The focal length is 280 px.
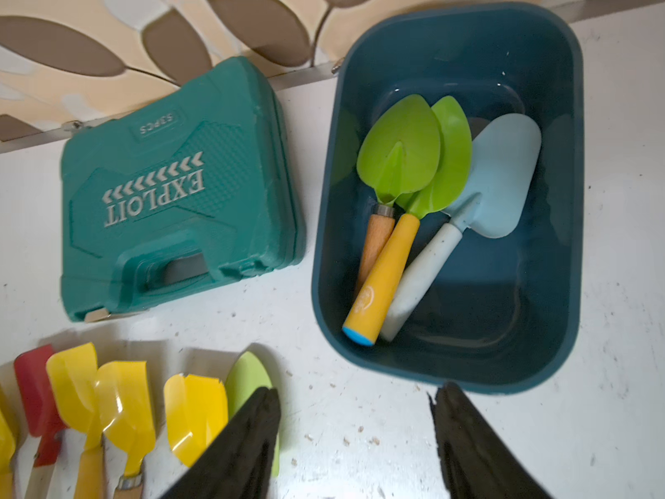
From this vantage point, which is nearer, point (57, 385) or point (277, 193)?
point (277, 193)

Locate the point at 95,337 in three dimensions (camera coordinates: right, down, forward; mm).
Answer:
(-275, 96, 346)

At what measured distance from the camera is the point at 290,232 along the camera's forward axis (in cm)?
24.2

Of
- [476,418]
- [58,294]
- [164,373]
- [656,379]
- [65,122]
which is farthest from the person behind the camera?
[65,122]

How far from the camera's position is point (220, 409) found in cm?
26.2

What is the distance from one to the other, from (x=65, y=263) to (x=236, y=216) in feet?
0.657

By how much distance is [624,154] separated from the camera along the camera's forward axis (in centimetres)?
21.1

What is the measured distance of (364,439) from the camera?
0.241m

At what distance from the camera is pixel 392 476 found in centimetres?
23.1

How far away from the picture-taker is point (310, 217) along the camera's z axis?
284 mm

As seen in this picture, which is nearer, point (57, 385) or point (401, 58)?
point (401, 58)

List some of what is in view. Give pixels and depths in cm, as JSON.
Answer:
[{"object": "yellow handle", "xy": [383, 276], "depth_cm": 20.6}, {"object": "teal case", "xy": [177, 193], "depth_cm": 26.4}, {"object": "wooden handle", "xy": [397, 146], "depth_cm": 23.4}, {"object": "storage box", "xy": [567, 215], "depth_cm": 16.5}]

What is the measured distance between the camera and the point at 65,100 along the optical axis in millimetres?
379

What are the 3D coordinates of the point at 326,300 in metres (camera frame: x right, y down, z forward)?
(-0.004, 0.034, 0.205)

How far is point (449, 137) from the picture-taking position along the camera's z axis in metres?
0.233

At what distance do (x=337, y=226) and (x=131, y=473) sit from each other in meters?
0.311

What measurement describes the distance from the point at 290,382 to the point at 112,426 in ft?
0.657

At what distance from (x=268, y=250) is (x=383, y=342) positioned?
115 millimetres
